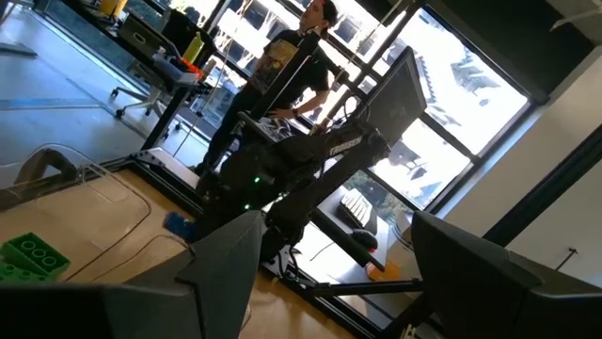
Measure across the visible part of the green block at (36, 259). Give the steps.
True span ≈ 7.0 cm
Endpoints: (10, 240), (58, 275)
Span in pixels = sqrt((58 - 10)^2 + (275 - 240)^2) = 59 px
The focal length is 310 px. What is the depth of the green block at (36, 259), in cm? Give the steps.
Distance from the camera = focal length * true span / span in pixels = 310 * 7.0 / 59 = 36.8 cm
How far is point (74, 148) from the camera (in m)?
2.02
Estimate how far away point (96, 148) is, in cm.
216.9
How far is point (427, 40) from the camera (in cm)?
321.8
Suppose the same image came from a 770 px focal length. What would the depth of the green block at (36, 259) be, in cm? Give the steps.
Distance from the camera = focal length * true span / span in pixels = 770 * 7.0 / 59 = 91.4 cm
